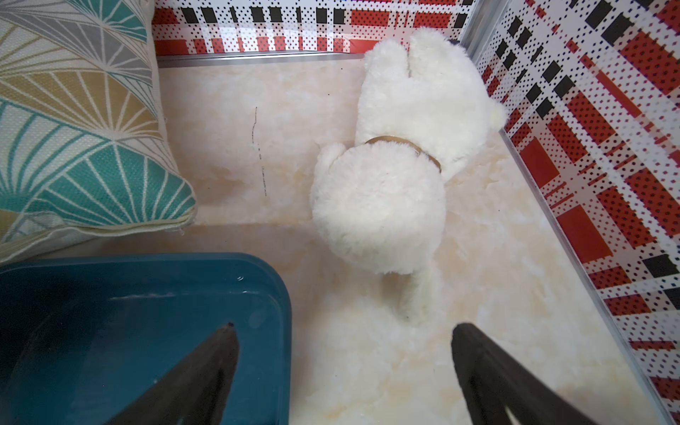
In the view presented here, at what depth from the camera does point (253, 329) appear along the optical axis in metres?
0.22

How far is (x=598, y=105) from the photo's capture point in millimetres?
295

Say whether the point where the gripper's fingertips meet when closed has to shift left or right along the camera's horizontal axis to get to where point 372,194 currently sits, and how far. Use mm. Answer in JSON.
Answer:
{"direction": "right", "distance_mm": 23}

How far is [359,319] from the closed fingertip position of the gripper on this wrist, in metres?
0.15

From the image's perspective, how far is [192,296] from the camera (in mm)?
232

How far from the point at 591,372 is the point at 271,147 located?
0.42m

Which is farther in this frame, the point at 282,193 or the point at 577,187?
the point at 577,187

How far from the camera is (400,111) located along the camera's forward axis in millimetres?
221

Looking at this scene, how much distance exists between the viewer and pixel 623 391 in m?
0.22

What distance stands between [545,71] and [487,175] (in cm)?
18.4

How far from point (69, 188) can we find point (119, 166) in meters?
0.03

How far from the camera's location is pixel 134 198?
0.17 metres

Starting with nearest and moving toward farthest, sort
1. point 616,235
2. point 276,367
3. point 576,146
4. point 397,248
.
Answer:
point 397,248, point 276,367, point 616,235, point 576,146

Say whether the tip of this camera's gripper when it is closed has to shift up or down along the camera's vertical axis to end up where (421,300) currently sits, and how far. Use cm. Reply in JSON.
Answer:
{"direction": "down", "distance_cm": 1.9}

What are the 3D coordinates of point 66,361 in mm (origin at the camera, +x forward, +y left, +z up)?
(204, 237, -121)

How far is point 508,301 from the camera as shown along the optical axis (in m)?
0.25

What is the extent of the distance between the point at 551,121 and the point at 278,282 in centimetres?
43.8

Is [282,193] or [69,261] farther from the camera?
[282,193]

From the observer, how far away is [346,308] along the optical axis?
9.46 inches

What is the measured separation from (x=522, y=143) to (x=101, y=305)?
59.8 cm

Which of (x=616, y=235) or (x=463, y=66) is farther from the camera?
(x=616, y=235)

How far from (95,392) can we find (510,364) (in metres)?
0.30

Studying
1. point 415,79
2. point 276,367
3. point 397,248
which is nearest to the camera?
point 397,248

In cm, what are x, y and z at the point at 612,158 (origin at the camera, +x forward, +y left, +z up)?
(28.9, -32.9, 5.7)

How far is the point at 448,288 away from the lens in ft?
0.84

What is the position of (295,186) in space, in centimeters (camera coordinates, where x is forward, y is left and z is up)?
(30.3, 5.9, 2.8)

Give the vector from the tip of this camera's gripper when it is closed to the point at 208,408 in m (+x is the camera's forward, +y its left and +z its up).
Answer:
(-0.015, 0.046, -0.012)
